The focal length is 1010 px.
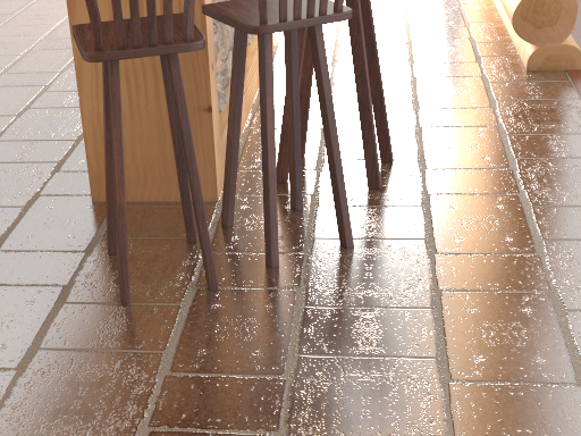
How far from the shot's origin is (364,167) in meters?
4.42

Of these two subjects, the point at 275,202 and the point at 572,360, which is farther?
the point at 275,202

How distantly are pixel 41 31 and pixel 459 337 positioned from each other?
15.9ft

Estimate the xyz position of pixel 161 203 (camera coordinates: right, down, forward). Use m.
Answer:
(-0.53, -0.06, 4.13)

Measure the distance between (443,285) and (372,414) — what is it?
79cm

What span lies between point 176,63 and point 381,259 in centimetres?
102

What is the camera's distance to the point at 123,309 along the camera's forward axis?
3321 millimetres

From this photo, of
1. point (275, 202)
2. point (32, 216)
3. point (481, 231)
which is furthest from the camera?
point (32, 216)

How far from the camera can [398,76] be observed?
5647mm

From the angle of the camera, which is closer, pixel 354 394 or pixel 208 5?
pixel 354 394

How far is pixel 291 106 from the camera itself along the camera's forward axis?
12.4 feet

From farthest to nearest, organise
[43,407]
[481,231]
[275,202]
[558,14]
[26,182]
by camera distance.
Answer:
1. [558,14]
2. [26,182]
3. [481,231]
4. [275,202]
5. [43,407]

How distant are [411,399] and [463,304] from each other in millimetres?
574

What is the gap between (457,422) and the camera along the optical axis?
2.70 meters

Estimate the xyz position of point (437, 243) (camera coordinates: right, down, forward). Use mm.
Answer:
(530, 94, 3709)

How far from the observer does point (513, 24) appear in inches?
218

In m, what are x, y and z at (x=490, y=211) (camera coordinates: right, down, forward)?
(0.77, -0.02, 3.95)

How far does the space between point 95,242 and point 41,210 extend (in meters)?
0.43

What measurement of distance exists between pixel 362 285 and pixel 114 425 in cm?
107

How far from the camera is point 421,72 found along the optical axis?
18.7 feet

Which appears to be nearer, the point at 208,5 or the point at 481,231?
the point at 208,5

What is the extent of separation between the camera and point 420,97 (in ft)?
17.4

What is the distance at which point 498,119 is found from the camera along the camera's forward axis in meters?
4.92
